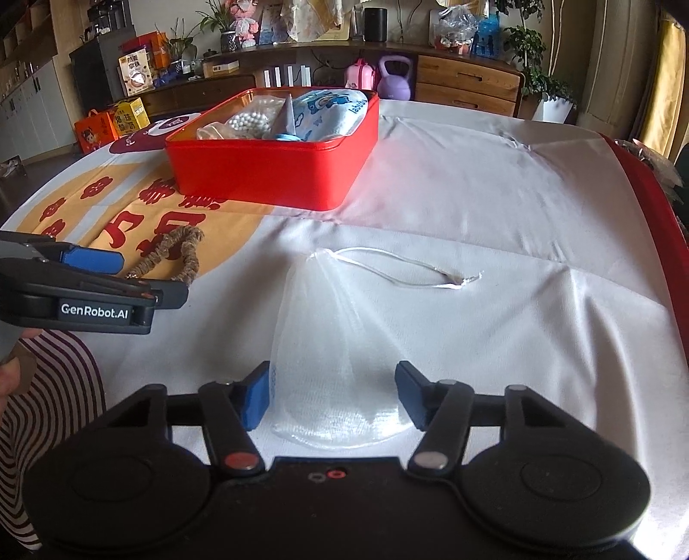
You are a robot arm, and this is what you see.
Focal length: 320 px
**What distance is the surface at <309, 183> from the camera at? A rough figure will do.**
24 cm

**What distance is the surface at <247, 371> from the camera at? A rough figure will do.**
17 cm

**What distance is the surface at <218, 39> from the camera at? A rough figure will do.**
140 cm

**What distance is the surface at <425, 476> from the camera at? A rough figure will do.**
5 cm

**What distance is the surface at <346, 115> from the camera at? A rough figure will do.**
22 cm

